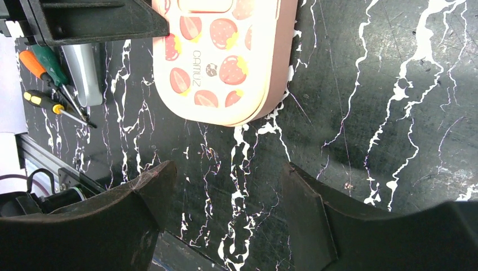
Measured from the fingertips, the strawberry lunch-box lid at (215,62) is 0.087m away.
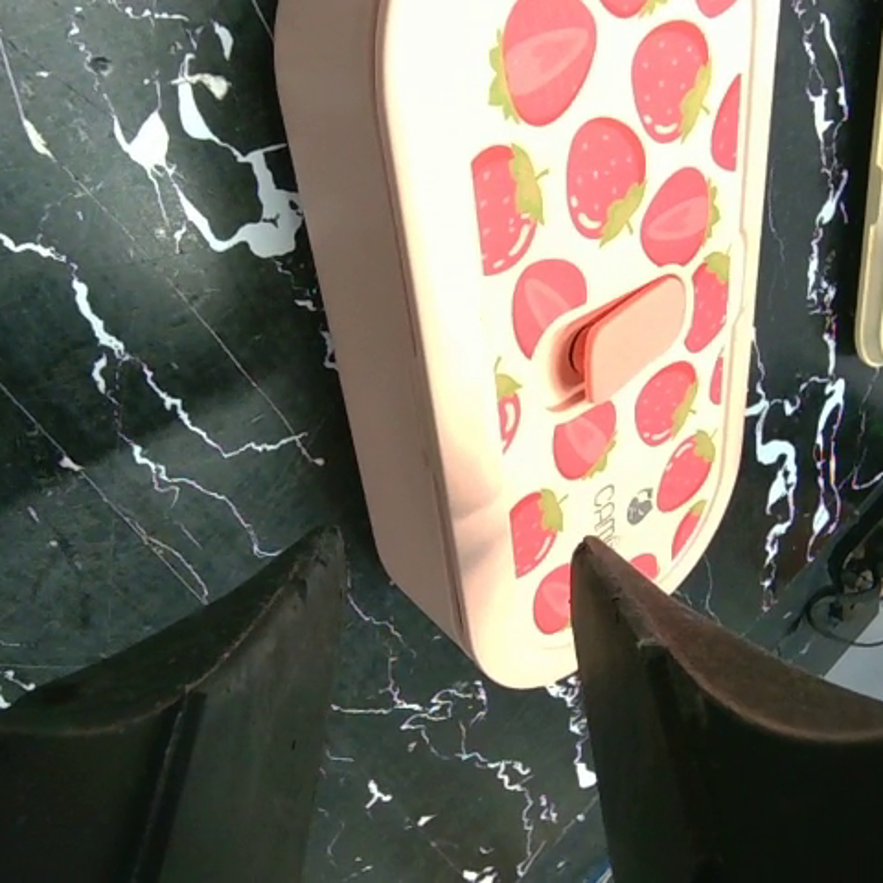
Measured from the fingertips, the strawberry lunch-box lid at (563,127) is 0.077m away.
